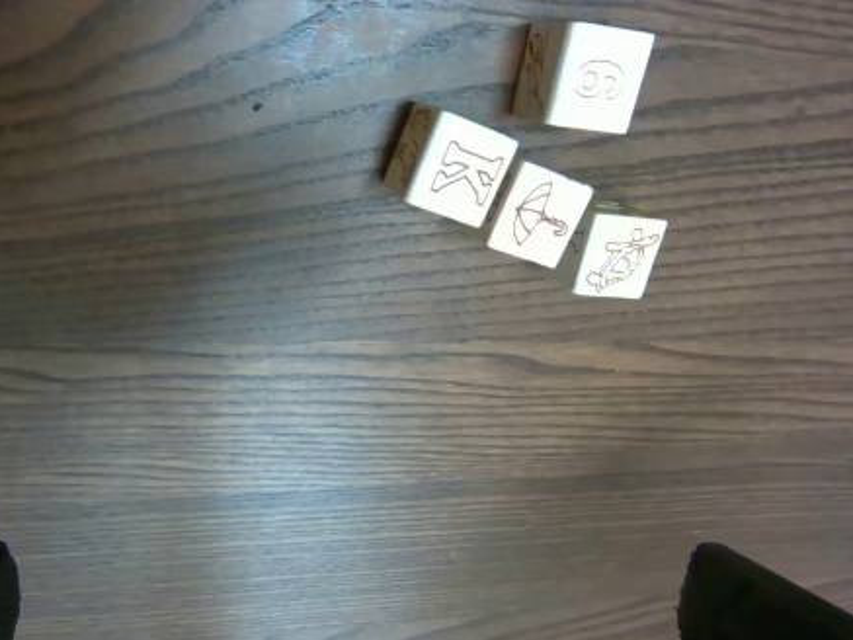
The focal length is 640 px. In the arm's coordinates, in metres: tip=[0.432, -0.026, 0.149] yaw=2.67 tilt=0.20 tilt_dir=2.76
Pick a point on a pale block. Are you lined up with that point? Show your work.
Pale block: pixel (447, 168)
Where the gripper would land: (255, 267)
Gap right in the picture ≈ 0.060 m
Gap up in the picture ≈ 0.039 m
Picture right, in the arm's axes = (cos(yaw), sin(yaw)) = (cos(2.67), sin(2.67)) = (-0.891, 0.454)
Picture up, in the arm's axes = (-sin(yaw), cos(yaw)) = (-0.454, -0.891)
Move = gap right · picture right + gap up · picture up = 0.060 · (-0.891, 0.454) + 0.039 · (-0.454, -0.891) = (-0.071, -0.008) m
New position = tip + move = (0.432, -0.026) + (-0.071, -0.008) = (0.361, -0.034) m
Length of the move = √((-0.071)² + (-0.008)²) = 0.071 m
Lined up (within 0.02 m)? 0.071 ≥ 0.02, so no
